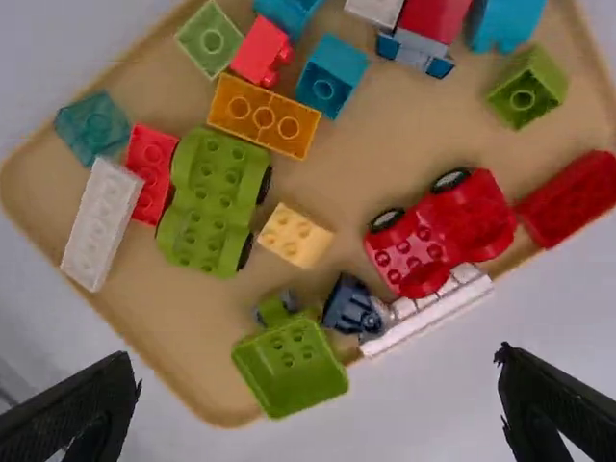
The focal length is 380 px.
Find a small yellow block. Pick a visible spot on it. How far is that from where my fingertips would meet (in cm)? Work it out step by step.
Where the fingertips would meet: at (318, 371), depth ≈ 9.5 cm
Small yellow block: at (290, 235), depth ≈ 25.3 cm
Forward = object depth − fingertip depth = 25.3 − 9.5 = 15.8 cm
Right of the fingertips ≈ -1.8 cm
Down from the fingertips ≈ -3.4 cm
Total distance = √(forward² + right² + down²) = √(15.8² + (-1.8)² + (-3.4)²) = 16.3 cm
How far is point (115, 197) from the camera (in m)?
0.244
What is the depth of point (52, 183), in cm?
26.7
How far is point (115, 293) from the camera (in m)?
0.290
